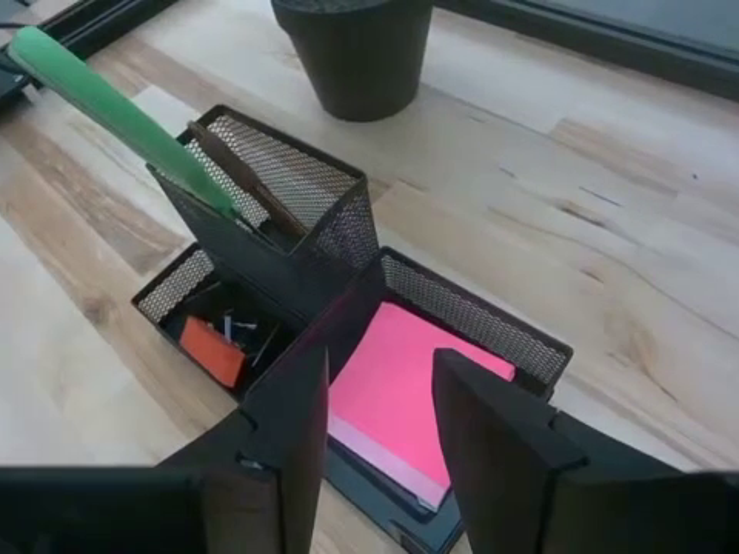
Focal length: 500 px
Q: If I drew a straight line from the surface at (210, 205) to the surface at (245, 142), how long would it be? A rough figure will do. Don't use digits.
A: two inches
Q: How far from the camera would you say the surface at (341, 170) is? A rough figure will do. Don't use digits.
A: nine inches
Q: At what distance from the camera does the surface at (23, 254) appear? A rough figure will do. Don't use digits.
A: fourteen inches
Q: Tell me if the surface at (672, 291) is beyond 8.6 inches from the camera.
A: yes
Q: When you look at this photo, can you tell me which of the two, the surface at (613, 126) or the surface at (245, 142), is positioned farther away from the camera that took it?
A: the surface at (613, 126)
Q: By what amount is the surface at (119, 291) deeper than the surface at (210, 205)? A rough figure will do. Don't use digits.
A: four inches
